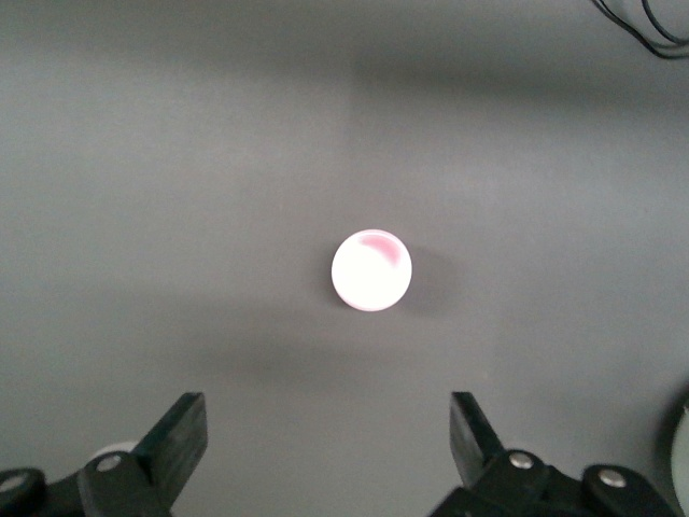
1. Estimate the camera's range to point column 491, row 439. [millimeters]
Around 117 mm.
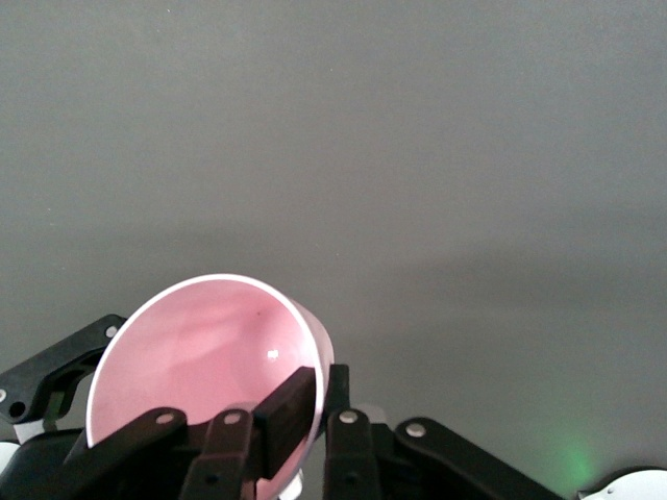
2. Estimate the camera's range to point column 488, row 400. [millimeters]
Around 562 mm.
